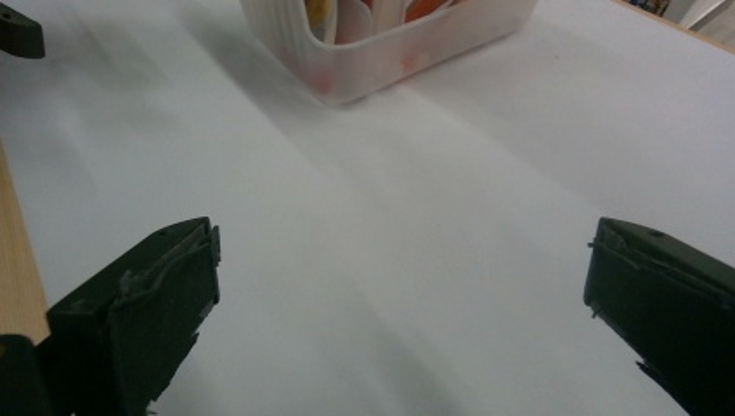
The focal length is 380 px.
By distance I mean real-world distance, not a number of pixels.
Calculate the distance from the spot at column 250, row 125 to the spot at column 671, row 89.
31.5 cm
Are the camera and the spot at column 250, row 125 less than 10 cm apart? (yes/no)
no
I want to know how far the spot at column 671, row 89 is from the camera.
28.7 cm
